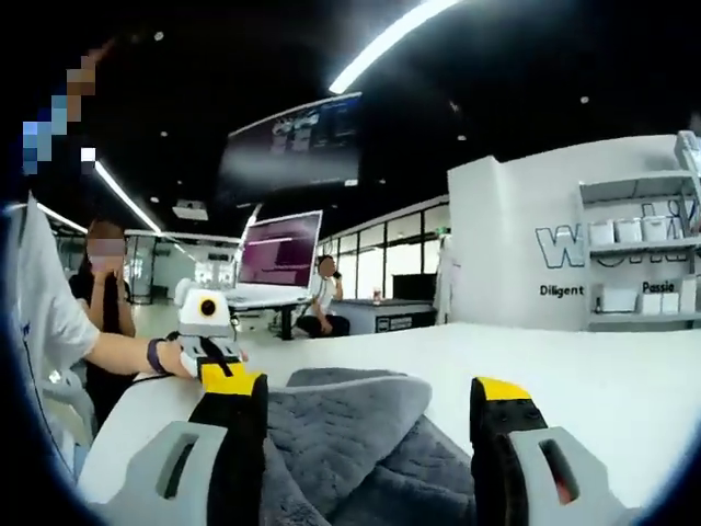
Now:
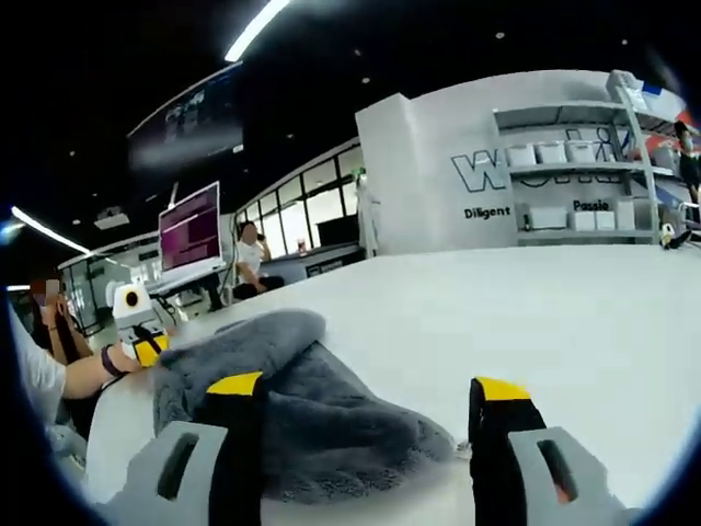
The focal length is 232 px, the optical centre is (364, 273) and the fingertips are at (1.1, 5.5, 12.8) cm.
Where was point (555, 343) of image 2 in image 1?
out of view
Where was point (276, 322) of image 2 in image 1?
[399, 392]
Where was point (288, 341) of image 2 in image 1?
[408, 414]
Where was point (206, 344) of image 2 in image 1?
[301, 394]
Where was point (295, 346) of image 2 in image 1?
[412, 421]
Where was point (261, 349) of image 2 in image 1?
[384, 423]
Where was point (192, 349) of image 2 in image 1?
[279, 394]
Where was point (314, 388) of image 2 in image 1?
[433, 470]
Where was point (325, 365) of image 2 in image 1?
[440, 444]
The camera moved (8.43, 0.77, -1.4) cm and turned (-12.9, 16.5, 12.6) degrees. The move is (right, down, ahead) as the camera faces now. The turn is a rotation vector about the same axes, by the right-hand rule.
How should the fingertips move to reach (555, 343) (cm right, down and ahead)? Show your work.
In image 1: out of view, so can't triangulate
Estimated depth: about 18.5 cm
Right of the camera: about 21.6 cm
Down from the camera: about 7.9 cm
From the fingertips = (right, down, depth) - fingertips = (21.6, 7.9, 18.5) - (1.1, 5.5, 12.8) = (20.5, 2.4, 5.7) cm
If I closed now, would that point be between the fingertips? no
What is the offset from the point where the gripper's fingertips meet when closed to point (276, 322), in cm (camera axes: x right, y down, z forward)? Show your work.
In image 1: (399, 392)
Lens distortion: too large to triangulate
Estimated depth: about 23.3 cm
Right of the camera: about -9.4 cm
Down from the camera: about 5.3 cm
From the fingertips = (right, down, depth) - fingertips = (-9.4, 5.3, 23.3) - (1.1, 5.5, 12.8) = (-10.5, -0.2, 10.5) cm
If I closed now, would that point be between the fingertips? no
